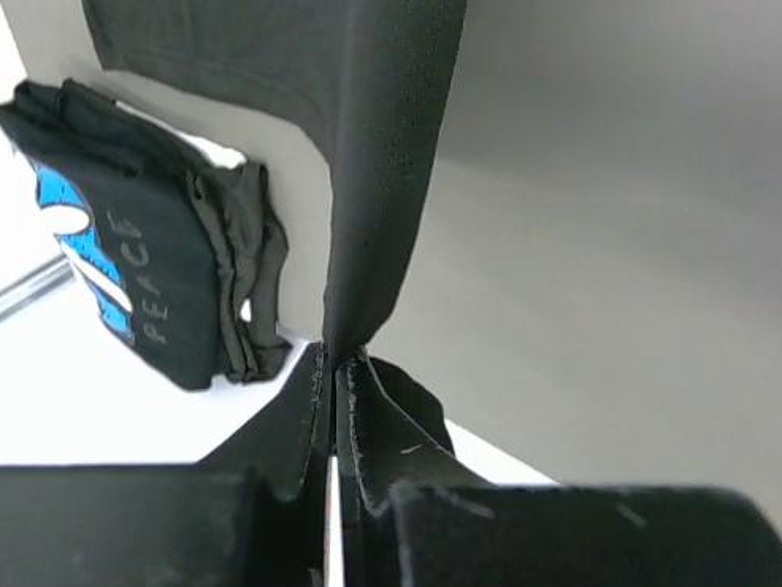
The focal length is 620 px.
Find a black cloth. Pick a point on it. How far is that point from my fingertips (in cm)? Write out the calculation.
Where the fingertips would meet: at (335, 360), depth ≈ 14.9 cm
Black cloth: at (176, 240), depth ≈ 44.9 cm
Forward = object depth − fingertip depth = 44.9 − 14.9 = 30.0 cm
Right of the fingertips ≈ -11.3 cm
Down from the fingertips ≈ -4.8 cm
Total distance = √(forward² + right² + down²) = √(30.0² + (-11.3)² + (-4.8)²) = 32.4 cm
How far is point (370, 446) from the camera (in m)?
0.085
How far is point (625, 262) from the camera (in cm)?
28.4
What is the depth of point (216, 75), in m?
0.393
